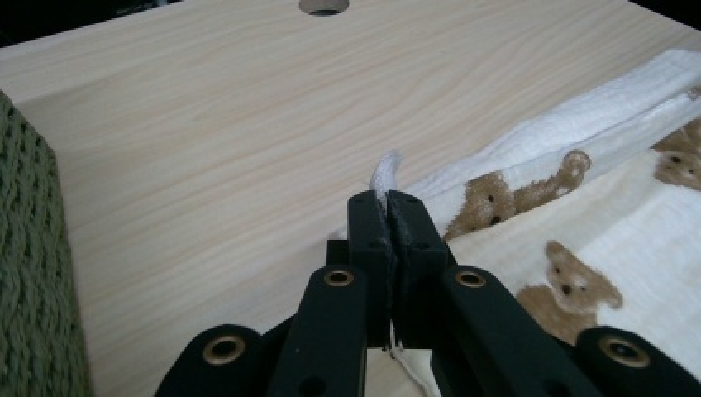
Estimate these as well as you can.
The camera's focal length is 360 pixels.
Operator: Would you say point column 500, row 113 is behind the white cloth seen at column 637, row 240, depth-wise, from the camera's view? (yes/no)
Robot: yes
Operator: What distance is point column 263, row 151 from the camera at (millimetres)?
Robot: 232mm
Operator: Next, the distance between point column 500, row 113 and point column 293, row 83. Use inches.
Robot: 6.0in
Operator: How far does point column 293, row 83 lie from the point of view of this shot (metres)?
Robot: 0.274m
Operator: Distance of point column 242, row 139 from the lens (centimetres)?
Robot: 23.8cm
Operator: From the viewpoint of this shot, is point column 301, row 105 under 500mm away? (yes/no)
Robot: yes
